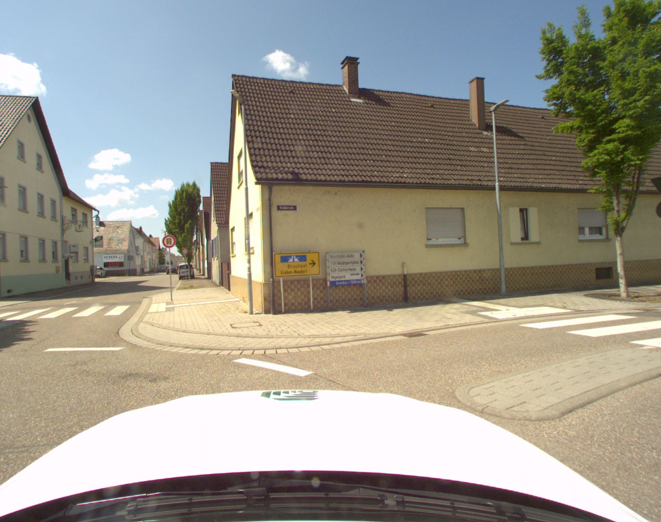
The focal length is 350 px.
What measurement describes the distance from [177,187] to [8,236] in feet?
52.1

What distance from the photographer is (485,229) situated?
13399mm

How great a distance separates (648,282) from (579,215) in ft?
13.0

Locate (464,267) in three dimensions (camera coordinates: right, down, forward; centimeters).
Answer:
(455, 21, 1304)

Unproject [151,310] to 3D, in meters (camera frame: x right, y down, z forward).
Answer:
(-6.47, 1.77, 11.94)

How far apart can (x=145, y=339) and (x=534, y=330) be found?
809 cm

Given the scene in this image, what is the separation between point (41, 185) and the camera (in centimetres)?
2416

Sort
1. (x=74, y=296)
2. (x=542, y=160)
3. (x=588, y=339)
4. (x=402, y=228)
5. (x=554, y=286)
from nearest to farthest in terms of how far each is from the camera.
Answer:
(x=588, y=339) < (x=402, y=228) < (x=554, y=286) < (x=542, y=160) < (x=74, y=296)

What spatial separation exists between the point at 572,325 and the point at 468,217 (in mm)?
5686

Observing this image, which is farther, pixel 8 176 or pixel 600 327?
pixel 8 176

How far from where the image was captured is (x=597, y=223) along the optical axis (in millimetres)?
15764

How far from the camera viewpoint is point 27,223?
2183 centimetres

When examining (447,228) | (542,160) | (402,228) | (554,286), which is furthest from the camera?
(542,160)

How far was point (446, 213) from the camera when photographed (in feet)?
42.2

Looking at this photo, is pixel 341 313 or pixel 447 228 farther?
pixel 447 228

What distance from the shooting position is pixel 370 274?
37.8ft

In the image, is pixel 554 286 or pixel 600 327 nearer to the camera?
pixel 600 327

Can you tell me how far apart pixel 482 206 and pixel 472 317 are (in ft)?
17.9

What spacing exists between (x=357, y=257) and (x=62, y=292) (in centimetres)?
2285

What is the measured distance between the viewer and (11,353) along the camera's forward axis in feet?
19.6

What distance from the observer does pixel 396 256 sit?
11.9m

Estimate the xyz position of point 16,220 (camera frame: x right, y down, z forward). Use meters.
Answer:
(-20.44, -2.62, 20.47)

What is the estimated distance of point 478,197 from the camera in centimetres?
1329
